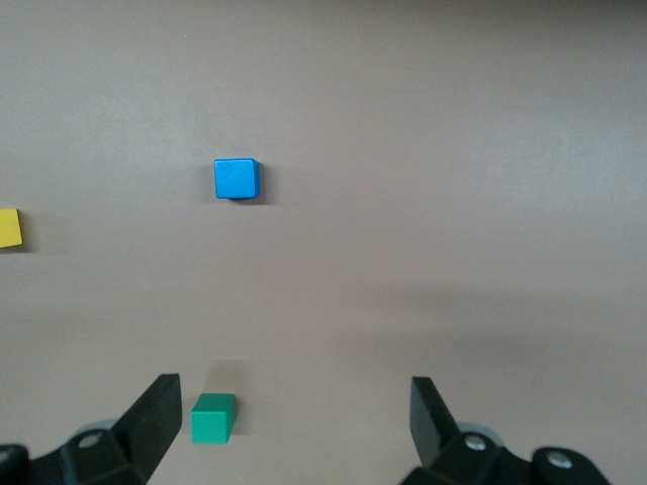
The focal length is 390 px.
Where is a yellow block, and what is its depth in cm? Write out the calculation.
Position in the image: (9, 227)
Endpoints: (11, 208), (11, 246)
Size in the image = 246 − 208 = 38 px
Actual size ≈ 5.1 cm
Distance = focal length × actual size / size in the image = 390 × 5.1 / 38 = 52.3 cm
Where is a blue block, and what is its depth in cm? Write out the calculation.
Position in the image: (238, 178)
Endpoints: (214, 178), (260, 178)
Size in the image = 260 − 214 = 46 px
Actual size ≈ 5.6 cm
Distance = focal length × actual size / size in the image = 390 × 5.6 / 46 = 47.5 cm
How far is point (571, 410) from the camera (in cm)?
59.6
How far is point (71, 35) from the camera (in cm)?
51.0
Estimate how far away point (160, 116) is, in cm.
52.7
